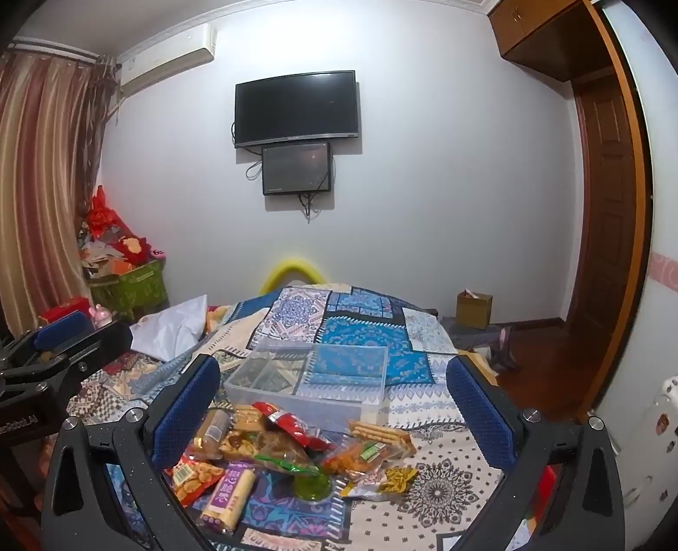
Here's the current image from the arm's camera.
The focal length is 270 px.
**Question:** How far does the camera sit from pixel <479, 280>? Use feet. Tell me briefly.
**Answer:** Maybe 5.3 ft.

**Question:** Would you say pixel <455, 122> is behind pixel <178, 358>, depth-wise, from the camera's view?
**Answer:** Yes

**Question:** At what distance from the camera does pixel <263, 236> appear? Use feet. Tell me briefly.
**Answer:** Around 5.2 ft.

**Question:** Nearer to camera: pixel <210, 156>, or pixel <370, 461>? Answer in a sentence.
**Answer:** It looks like pixel <370, 461> is nearer.

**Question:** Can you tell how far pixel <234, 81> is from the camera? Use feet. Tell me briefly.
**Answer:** Depth: 4.3 ft.

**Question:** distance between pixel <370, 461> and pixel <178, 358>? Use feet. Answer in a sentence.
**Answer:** They're about 2.0 ft apart.

